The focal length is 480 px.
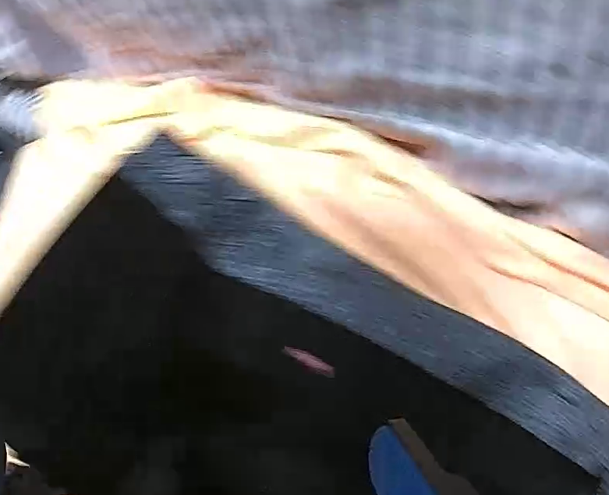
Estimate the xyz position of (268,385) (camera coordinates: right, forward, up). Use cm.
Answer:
(-1.8, 25.8, -7.5)

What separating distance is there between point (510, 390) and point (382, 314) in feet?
0.269

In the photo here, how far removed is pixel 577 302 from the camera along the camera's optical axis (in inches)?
9.15

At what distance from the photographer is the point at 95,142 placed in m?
0.329

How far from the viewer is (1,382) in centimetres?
20.5

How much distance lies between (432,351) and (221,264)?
0.415ft

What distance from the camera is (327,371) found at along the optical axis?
0.253 meters

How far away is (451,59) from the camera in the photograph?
0.545 ft

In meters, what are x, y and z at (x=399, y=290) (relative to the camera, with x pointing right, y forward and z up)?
(0.051, 0.254, -0.022)

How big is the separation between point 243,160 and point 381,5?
0.498ft

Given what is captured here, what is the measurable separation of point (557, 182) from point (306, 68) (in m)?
0.122

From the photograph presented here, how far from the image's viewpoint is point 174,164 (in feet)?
0.934

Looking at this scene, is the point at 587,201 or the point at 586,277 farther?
the point at 586,277

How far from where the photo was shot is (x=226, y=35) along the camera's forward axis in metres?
0.212

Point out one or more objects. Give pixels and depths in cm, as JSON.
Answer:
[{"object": "pants", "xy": [197, 355], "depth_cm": 26.2}]

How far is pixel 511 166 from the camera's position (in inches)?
7.86

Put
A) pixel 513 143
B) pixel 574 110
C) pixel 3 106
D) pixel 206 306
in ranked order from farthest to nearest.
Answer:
pixel 3 106
pixel 206 306
pixel 513 143
pixel 574 110

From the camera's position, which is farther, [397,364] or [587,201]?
[397,364]
